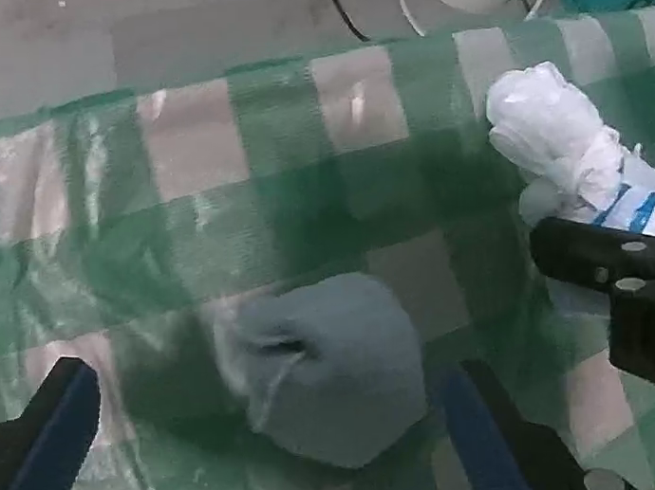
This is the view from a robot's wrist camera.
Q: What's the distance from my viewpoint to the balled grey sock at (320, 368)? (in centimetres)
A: 13.3 cm.
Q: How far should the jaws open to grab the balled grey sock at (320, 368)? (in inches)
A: 1.9 in.
